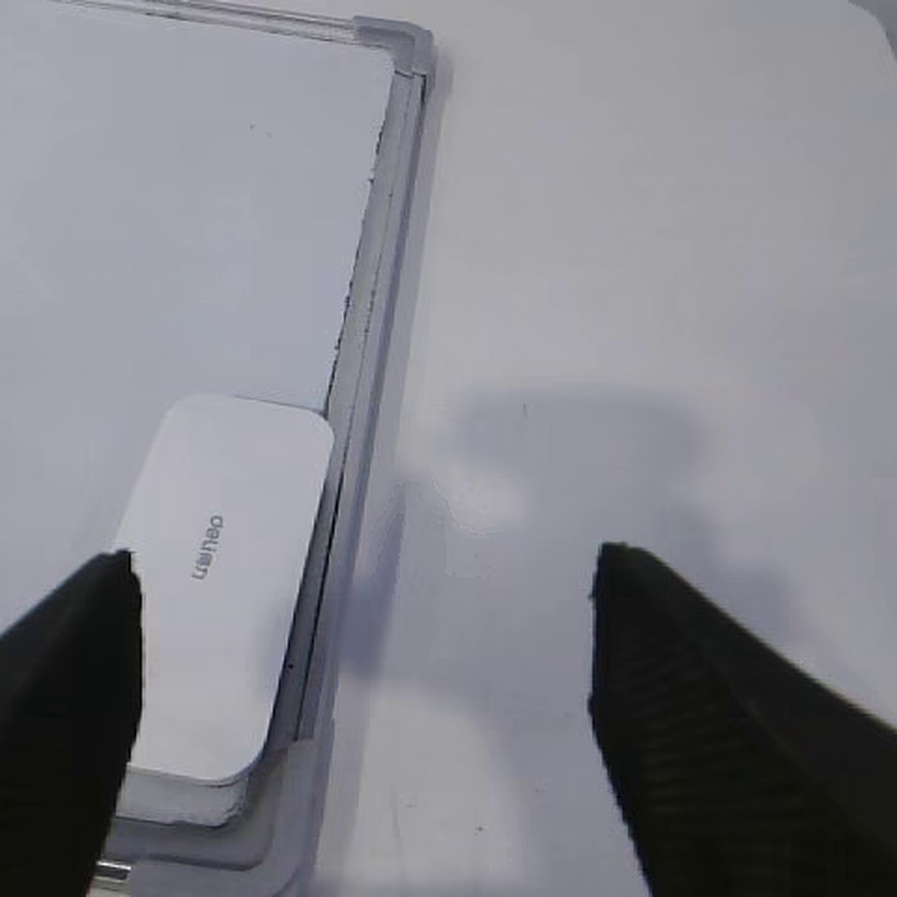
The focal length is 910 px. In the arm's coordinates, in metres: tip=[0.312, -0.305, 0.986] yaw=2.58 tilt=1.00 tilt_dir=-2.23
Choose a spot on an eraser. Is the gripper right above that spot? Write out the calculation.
Eraser: at (225, 580)
Spot straight below the gripper: (263, 829)
Gap right in the image: about -0.017 m
Gap up in the image: about 0.068 m
Image right, in the arm's axes = (cos(yaw), sin(yaw)) = (cos(2.58), sin(2.58)) = (-0.846, 0.533)
Image up, in the arm's axes = (-sin(yaw), cos(yaw)) = (-0.533, -0.846)
Move = gap right * image right + gap up * image up = -0.017 * (-0.846, 0.533) + 0.068 * (-0.533, -0.846) = (-0.022, -0.067) m
New position = tip + move = (0.312, -0.305) + (-0.022, -0.067) = (0.290, -0.372) m
Length of the move = sqrt((-0.022)^2 + (-0.067)^2) = 0.071 m
Lined up (within 0.02 m)? 0.071 >= 0.02, so no
